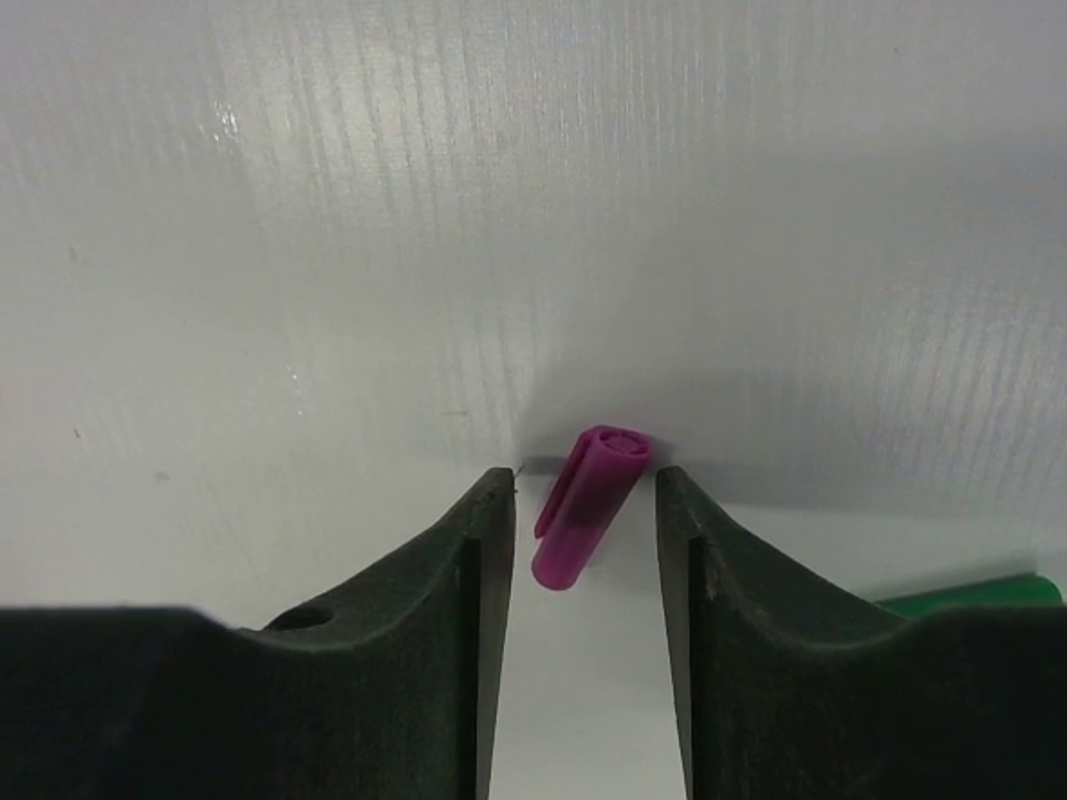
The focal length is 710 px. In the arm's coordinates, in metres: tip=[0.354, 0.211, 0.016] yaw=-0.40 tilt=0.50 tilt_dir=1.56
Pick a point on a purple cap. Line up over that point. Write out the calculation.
Purple cap: at (607, 461)
Going straight down, the gripper lands at: (584, 481)
Gap right in the picture ~ 0.005 m
Gap up in the picture ~ 0.006 m
Picture right, in the arm's axes = (cos(yaw), sin(yaw)) = (cos(-0.40), sin(-0.40)) = (0.921, -0.389)
Picture up, in the arm's axes = (-sin(yaw), cos(yaw)) = (0.389, 0.921)
Move = gap right * picture right + gap up * picture up = 0.005 * (0.921, -0.389) + 0.006 * (0.389, 0.921) = (0.007, 0.004) m
Target = tip + move = (0.354, 0.211) + (0.007, 0.004) = (0.361, 0.215) m
Distance to move = sqrt(0.007**2 + 0.004**2) = 0.008 m
Already lined up (within 0.02 m)? 0.008 < 0.02, so yes
